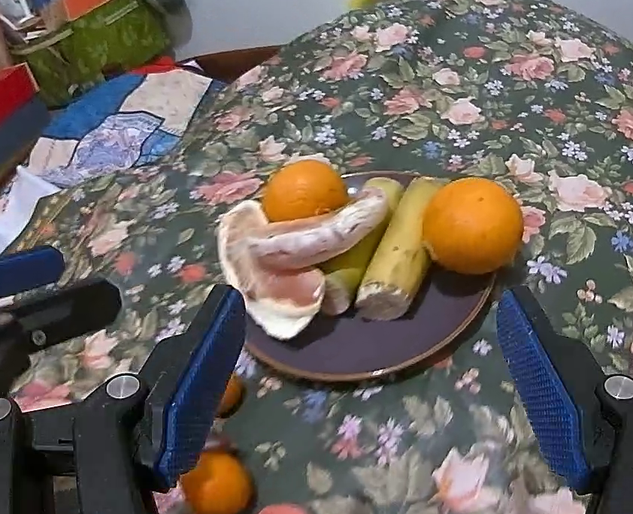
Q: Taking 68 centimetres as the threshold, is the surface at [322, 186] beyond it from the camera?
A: No.
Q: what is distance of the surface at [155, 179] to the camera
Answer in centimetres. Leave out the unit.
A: 44.9
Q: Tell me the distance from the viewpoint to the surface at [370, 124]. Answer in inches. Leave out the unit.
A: 19.4
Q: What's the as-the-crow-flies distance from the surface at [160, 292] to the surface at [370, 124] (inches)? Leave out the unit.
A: 11.3
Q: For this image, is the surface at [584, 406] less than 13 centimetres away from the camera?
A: Yes.
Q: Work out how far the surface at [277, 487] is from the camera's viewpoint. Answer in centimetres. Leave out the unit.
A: 23.4
